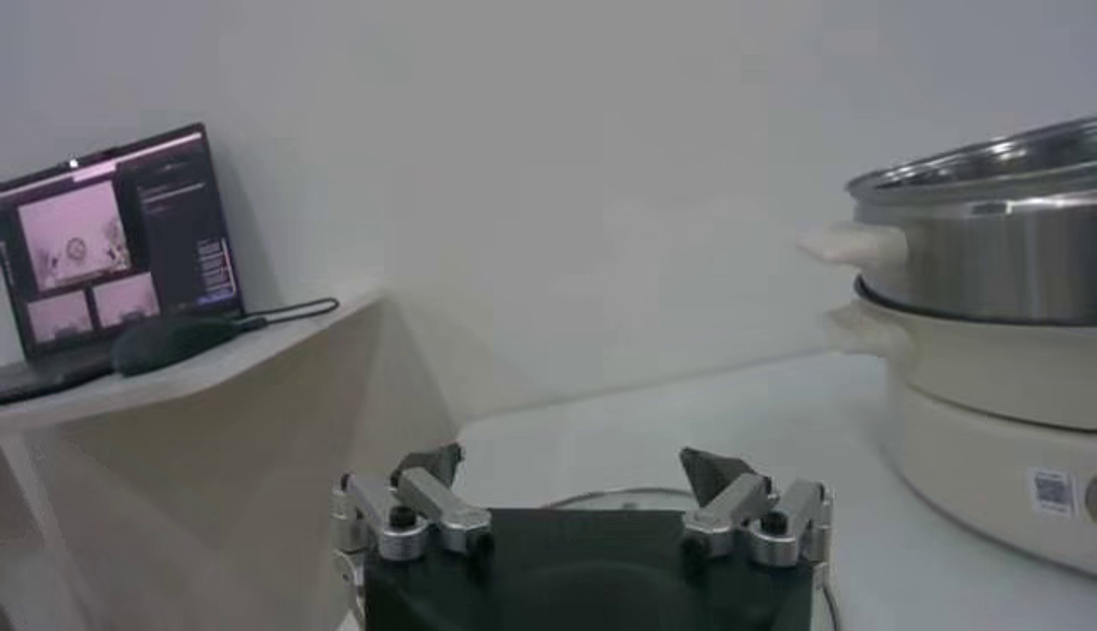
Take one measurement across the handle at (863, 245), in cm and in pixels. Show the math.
Actual size ≈ 6.9 cm
Endpoints: (803, 237), (907, 251)
Size in the image = √((907 - 803)² + (251 - 237)²) = 105 px
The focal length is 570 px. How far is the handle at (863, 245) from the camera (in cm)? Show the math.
Depth = focal length × actual size / size in the image = 570 × 6.9 / 105 = 37.5 cm
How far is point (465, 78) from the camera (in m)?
0.674
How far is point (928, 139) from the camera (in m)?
0.621
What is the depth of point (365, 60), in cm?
68.5
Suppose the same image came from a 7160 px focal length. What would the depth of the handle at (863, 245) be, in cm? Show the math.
Depth = focal length × actual size / size in the image = 7160 × 6.9 / 105 = 470.5 cm
